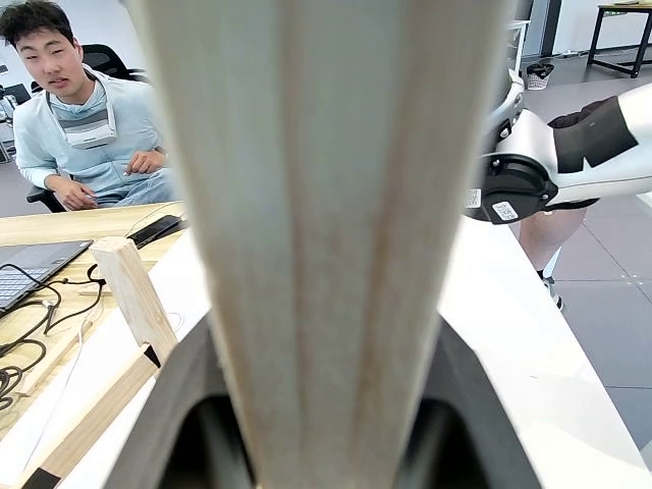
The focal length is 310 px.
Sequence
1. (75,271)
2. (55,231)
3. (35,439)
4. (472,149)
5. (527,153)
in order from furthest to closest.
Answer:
(55,231) > (75,271) > (35,439) > (527,153) > (472,149)

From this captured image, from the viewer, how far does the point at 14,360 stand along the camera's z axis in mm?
509

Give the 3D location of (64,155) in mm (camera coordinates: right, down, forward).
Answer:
(-957, -359, 1136)

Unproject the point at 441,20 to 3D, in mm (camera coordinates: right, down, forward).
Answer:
(12, -24, 32)

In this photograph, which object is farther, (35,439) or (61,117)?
(61,117)

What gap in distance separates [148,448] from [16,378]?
0.65 m

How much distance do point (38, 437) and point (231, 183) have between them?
0.55 meters

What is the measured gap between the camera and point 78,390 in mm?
433

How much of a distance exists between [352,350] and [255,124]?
0.118 feet

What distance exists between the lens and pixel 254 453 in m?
0.06

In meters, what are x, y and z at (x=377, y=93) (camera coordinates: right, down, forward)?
(0.006, -0.018, 0.035)

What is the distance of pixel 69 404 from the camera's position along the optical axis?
16.38 inches

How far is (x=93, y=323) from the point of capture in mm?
557

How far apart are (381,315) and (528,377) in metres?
0.39

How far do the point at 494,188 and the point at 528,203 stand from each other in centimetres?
3.3

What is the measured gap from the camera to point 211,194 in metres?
0.04

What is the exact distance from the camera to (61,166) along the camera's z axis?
115.8cm

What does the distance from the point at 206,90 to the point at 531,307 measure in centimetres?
49.1

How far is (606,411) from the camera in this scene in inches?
11.95

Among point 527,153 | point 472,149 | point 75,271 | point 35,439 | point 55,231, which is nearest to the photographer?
point 472,149

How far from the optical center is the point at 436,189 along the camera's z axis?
3.9cm

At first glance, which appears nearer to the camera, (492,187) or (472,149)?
(472,149)

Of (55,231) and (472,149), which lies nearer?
(472,149)
